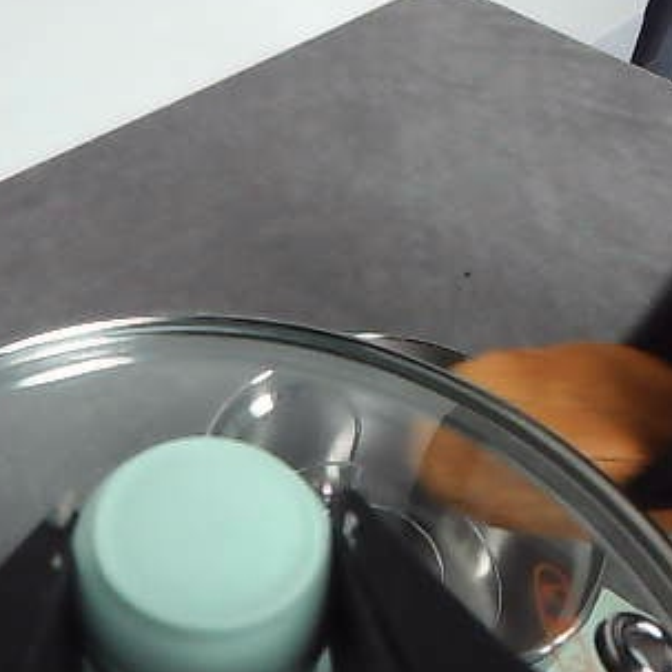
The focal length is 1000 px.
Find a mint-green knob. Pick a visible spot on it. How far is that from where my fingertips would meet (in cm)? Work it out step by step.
Where the fingertips would meet: pixel (213, 533), depth ≈ 12.3 cm
Mint-green knob: pixel (200, 540), depth ≈ 10.8 cm
Forward = object depth − fingertip depth = 10.8 − 12.3 = -1.5 cm
Right of the fingertips ≈ -0.1 cm
Down from the fingertips ≈ -0.3 cm
Straight-line distance = √(forward² + right² + down²) = √((-1.5)² + (-0.1)² + (-0.3)²) = 1.5 cm
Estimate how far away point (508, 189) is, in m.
0.778
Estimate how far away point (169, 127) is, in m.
0.804
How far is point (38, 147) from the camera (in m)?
0.755
